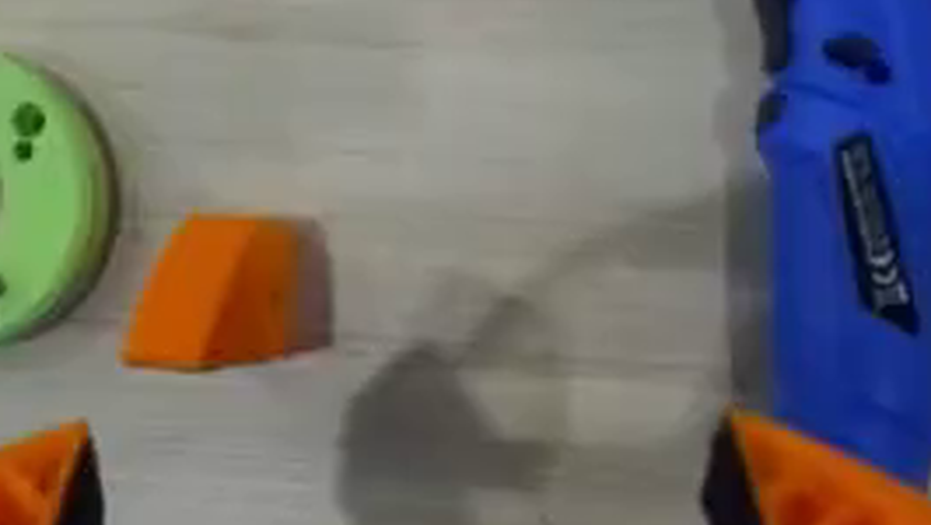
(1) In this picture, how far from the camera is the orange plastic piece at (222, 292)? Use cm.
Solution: 30.5
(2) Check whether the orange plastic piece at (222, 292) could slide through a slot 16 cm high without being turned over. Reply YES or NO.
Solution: YES
